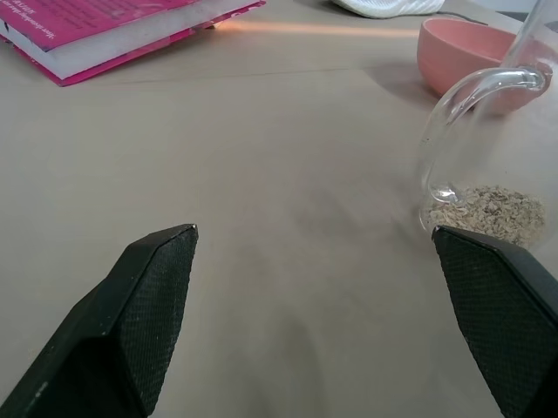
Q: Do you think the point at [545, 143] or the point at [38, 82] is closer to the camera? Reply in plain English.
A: The closer one is the point at [38, 82].
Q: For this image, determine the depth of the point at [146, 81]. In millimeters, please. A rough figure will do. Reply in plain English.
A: Its depth is about 269 millimetres.
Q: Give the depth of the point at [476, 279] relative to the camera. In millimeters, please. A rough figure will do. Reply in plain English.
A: Approximately 80 millimetres.
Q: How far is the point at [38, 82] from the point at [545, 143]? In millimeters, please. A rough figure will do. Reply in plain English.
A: It comes to 402 millimetres.
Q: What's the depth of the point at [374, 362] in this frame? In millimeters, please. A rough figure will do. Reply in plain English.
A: I'd say 127 millimetres.
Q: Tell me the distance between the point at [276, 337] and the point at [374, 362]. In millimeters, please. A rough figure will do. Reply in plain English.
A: The distance is about 37 millimetres.
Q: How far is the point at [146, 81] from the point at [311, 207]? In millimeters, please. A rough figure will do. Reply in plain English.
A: Roughly 174 millimetres in a straight line.
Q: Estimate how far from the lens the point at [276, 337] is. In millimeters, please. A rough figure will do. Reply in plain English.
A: 132 millimetres.
